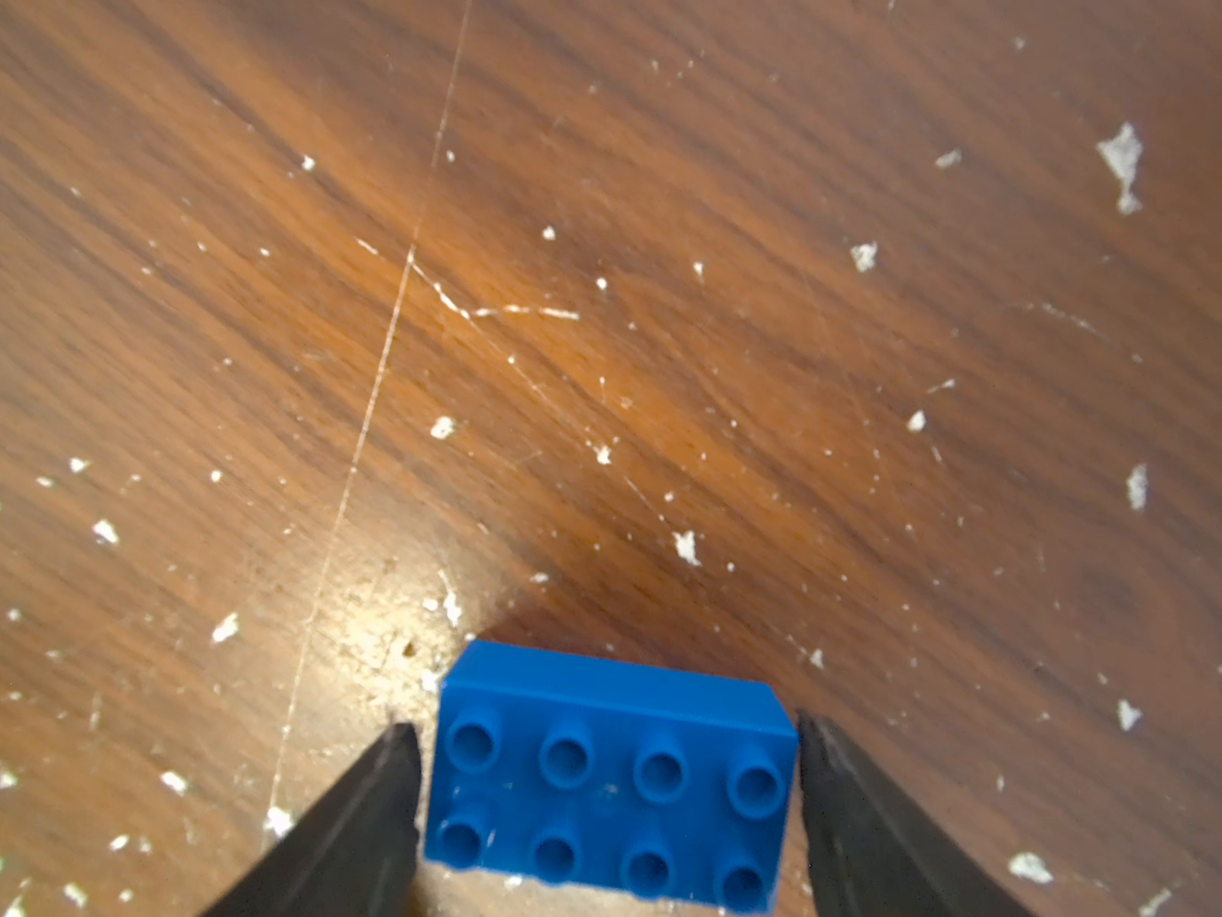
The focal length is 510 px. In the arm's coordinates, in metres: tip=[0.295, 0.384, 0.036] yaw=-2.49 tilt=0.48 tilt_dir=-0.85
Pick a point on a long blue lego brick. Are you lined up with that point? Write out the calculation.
Long blue lego brick: at (612, 775)
Where the gripper would land: (596, 756)
Error right in the image ≈ 0.003 m
Error up in the image ≈ 0.001 m
Image right, in the arm's axes = (cos(yaw), sin(yaw)) = (cos(-2.49), sin(-2.49)) = (-0.795, -0.606)
Image up, in the arm's axes = (-sin(yaw), cos(yaw)) = (0.606, -0.795)
Move = error right × image right + error up × image up = 0.003 × (-0.795, -0.606) + 0.001 × (0.606, -0.795) = (-0.002, -0.003) m
Goal = tip + move = (0.295, 0.384) + (-0.002, -0.003) = (0.293, 0.381) m
Distance to move = √((-0.002)² + (-0.003)²) = 0.004 m
Lined up (within 0.02 m)? 0.004 < 0.02, so yes
